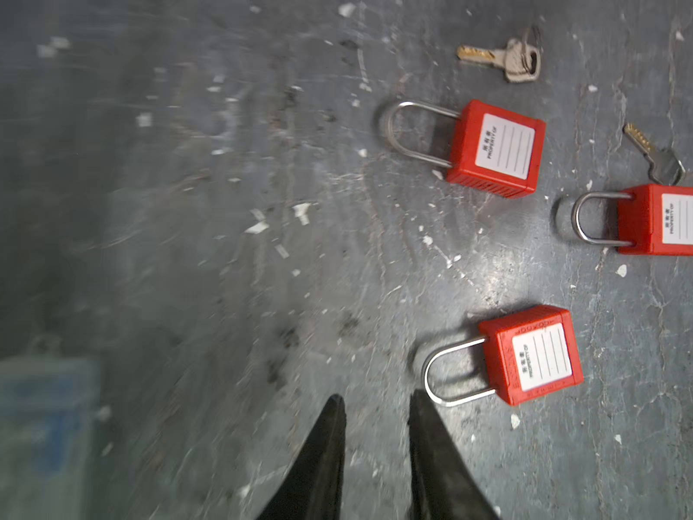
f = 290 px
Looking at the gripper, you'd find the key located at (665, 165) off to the right in this shot.
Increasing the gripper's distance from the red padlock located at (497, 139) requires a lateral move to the left.
